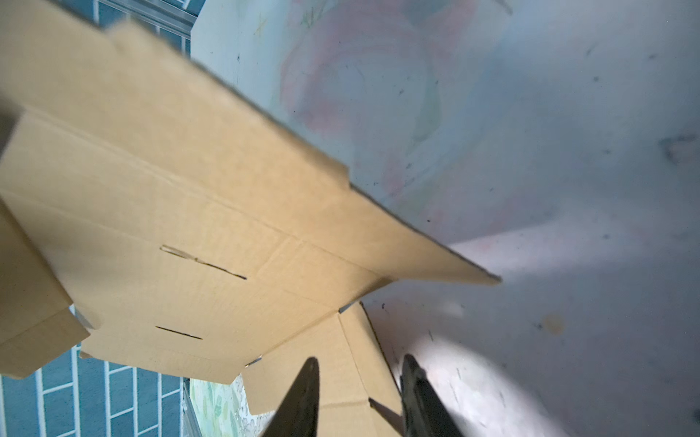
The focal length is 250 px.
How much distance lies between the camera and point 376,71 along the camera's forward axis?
0.14 meters

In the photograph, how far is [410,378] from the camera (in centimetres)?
8.0

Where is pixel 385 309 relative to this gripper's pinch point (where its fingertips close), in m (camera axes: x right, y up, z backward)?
(0.017, 0.010, -0.035)

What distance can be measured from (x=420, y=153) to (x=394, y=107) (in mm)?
29

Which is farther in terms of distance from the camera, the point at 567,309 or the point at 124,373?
the point at 124,373

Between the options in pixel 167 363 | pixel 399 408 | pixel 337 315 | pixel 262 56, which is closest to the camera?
pixel 399 408

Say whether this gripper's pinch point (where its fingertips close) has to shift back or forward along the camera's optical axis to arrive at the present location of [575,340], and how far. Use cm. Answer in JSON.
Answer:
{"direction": "back", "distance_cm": 1.9}

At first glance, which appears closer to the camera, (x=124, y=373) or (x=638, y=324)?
(x=638, y=324)

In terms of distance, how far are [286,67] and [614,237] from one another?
0.746ft

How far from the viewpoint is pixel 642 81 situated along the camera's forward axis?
0.218ft

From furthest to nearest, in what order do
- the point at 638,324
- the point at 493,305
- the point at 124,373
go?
the point at 124,373 → the point at 493,305 → the point at 638,324

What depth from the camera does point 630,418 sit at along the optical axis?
6.8 centimetres

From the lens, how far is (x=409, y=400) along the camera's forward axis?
0.256ft

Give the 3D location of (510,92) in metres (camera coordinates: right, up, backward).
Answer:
(0.057, 0.045, -0.089)

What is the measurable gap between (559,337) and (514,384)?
0.076 ft

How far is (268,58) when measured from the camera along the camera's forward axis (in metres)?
0.23

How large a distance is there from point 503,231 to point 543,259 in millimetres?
14

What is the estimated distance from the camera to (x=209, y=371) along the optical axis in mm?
264

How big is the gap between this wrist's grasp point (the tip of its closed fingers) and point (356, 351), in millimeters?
46

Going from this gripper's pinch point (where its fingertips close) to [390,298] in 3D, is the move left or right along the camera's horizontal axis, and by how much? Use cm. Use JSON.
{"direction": "right", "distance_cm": 1.9}

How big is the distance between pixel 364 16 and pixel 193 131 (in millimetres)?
140

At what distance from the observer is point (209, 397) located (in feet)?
1.37

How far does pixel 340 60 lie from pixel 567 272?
157 millimetres

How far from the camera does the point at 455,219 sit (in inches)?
4.09

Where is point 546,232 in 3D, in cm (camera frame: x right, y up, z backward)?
(6.4, -0.2, -8.2)

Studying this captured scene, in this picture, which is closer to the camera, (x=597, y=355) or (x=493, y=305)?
(x=597, y=355)

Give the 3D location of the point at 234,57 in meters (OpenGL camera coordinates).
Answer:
(-0.144, 0.191, -0.298)
